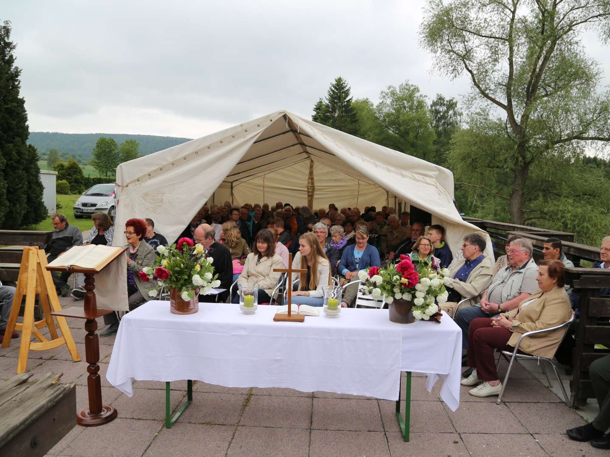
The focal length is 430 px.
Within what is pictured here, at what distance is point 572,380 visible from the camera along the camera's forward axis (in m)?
3.19

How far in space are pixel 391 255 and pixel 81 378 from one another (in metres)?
4.53

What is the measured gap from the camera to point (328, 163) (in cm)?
973

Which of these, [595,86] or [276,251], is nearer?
[276,251]

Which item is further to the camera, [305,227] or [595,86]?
[595,86]

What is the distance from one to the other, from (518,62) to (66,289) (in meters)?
16.7

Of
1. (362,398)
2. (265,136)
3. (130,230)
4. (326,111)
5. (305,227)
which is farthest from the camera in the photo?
(326,111)

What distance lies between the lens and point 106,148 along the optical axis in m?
51.7

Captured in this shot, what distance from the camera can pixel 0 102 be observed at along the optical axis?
38.3ft

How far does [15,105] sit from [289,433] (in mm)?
13119

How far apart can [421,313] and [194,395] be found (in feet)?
6.11

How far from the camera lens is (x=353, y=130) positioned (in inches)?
1602

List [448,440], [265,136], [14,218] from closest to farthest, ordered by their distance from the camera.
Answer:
[448,440] → [265,136] → [14,218]

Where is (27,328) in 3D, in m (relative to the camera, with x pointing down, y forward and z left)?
(0.89, 3.80, 2.44)

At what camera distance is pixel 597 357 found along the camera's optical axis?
308 centimetres

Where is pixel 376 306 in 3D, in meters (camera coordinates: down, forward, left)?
(0.82, 4.46, -0.75)

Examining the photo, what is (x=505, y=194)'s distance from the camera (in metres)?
17.7

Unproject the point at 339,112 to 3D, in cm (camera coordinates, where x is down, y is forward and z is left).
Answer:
(-1109, 4050, -334)

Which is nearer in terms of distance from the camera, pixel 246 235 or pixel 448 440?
pixel 448 440

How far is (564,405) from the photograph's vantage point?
3.19 m

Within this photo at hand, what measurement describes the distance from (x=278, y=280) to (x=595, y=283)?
290cm

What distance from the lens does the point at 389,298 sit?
270cm

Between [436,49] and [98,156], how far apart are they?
45.7m
